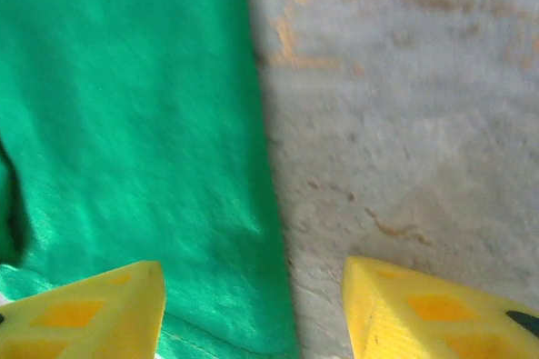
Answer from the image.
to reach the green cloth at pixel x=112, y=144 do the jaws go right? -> No.
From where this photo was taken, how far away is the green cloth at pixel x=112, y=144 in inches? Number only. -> 4.5
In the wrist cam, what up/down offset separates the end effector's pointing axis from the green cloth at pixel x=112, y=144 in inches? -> up: 0.8
